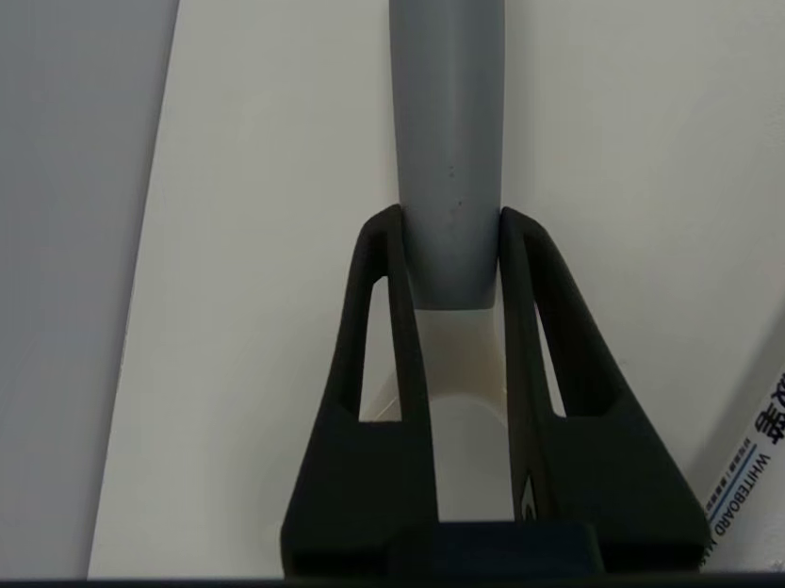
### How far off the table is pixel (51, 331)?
about 2.6 cm

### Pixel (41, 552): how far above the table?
about 2.0 cm

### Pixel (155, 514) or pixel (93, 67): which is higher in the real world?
pixel (93, 67)

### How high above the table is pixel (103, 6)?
about 2.4 cm

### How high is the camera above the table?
about 14.4 cm

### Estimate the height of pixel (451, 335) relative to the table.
about 1.7 cm

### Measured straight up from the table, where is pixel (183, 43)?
about 0.0 cm

